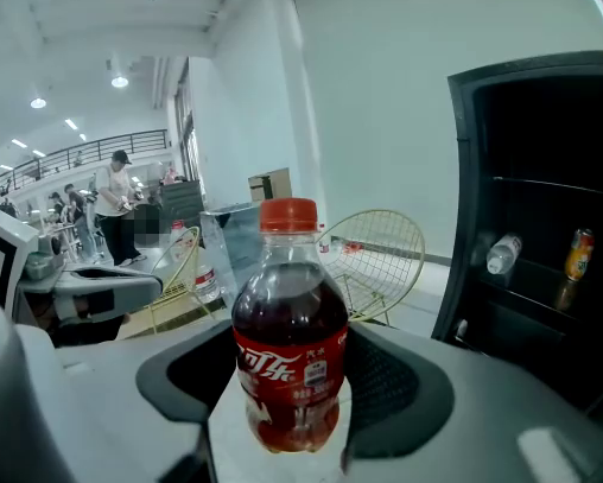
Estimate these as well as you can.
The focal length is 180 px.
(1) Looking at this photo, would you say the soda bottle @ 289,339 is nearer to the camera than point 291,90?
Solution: yes
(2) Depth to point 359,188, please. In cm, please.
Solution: 102.9 cm, roughly.
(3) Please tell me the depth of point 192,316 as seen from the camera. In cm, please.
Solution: It's about 125.0 cm away.
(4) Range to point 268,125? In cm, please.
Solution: Estimated at 109.0 cm.
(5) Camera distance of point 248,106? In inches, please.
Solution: The depth is 46.0 in.
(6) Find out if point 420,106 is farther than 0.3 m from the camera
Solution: yes
